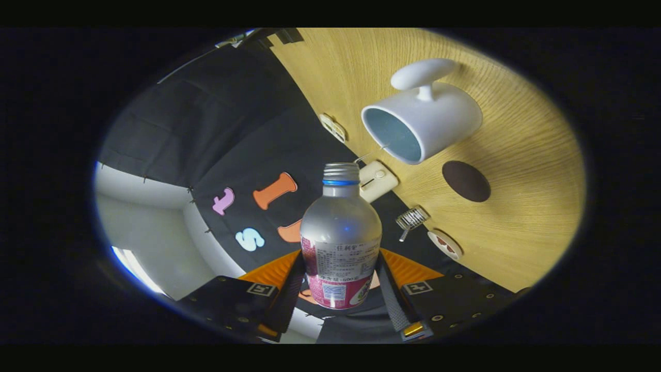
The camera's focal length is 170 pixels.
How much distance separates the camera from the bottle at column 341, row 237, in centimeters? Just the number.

10.3

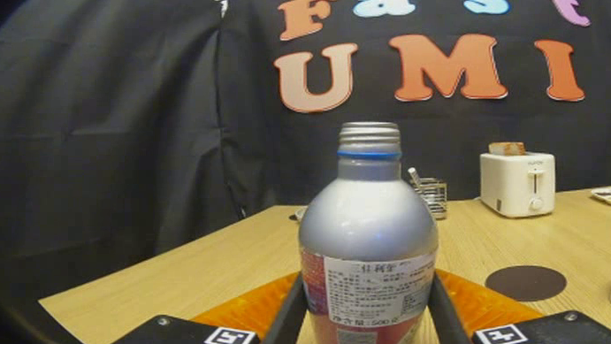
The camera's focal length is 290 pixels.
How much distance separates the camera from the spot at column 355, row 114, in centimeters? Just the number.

96.8

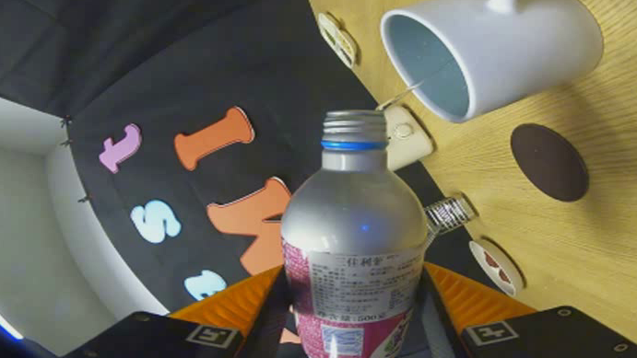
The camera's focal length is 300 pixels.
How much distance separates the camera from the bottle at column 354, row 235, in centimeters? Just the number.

10.4

